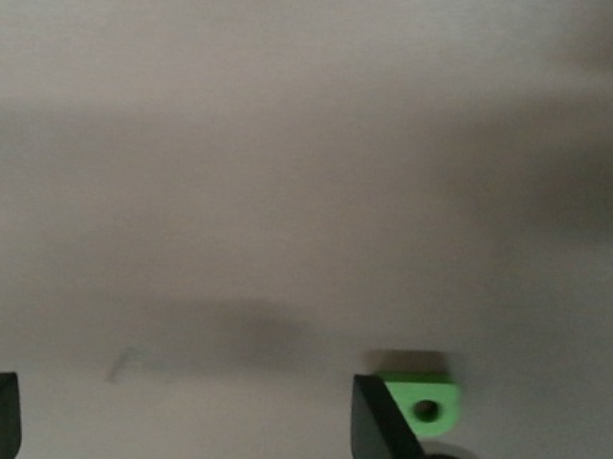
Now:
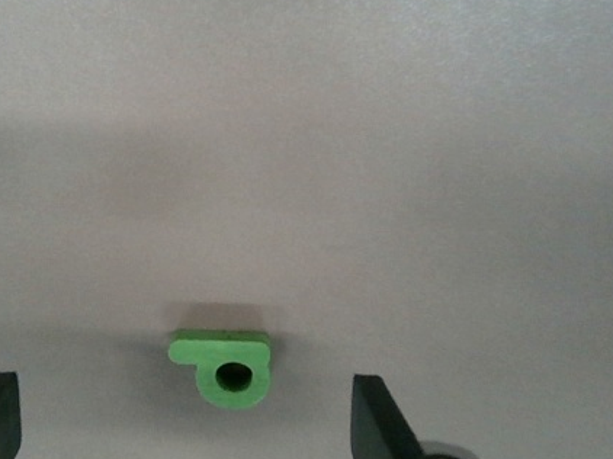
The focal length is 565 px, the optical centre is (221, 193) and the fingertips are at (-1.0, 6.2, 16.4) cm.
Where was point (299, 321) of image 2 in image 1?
[480, 366]
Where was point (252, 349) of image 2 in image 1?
[442, 389]
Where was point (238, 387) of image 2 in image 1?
[430, 418]
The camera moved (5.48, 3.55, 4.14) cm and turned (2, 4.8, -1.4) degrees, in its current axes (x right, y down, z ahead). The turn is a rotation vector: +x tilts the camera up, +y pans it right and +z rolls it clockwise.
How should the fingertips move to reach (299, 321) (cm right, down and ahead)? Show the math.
In image 1: (480, 366)
Lens distortion: small
Corrected for the turn = (480, 366) rotated by (-2, -4.8, 1.4) degrees = (423, 387)
Disparity in x = 423 - 299 = 124 px
Pixels from centre = 423 - 221 = 202 px
Depth = (focal length * move right - pixels from centre * move ahead) / disparity = (565 * 5.48 - 202 * 4.14) / 124 = (3096.2 - 836.28) / 124 = 2259.92 / 124 = 18.2 cm
Right of the camera = (x - centre x) * depth / focal length = (299 - 221) * 18.2 / 565 = 2.5 cm
Down from the camera = (y - centre y) * depth / focal length = (321 - 193) * 18.2 / 565 = 4.1 cm
Offset = (right, down, depth) - fingertips = (2.5, 4.1, 18.2) - (-1.0, 6.2, 16.4) = (3.5, -2.1, 1.8) cm
Would the fingertips close on that exact spot? no
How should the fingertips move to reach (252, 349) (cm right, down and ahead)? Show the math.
In image 1: (442, 389)
Lens distortion: small
Corrected for the turn = (442, 389) rotated by (-2, -4.8, 1.4) degrees = (387, 410)
Disparity in x = 387 - 252 = 135 px
Pixels from centre = 387 - 221 = 166 px
Depth = (focal length * move right - pixels from centre * move ahead) / disparity = (565 * 5.48 - 166 * 4.14) / 135 = (3096.2 - 687.24) / 135 = 2408.96 / 135 = 17.8 cm
Right of the camera = (x - centre x) * depth / focal length = (252 - 221) * 17.8 / 565 = 1.0 cm
Down from the camera = (y - centre y) * depth / focal length = (349 - 193) * 17.8 / 565 = 4.9 cm
Offset = (right, down, depth) - fingertips = (1.0, 4.9, 17.8) - (-1.0, 6.2, 16.4) = (2.0, -1.3, 1.4) cm
Would the fingertips close on that exact spot? no
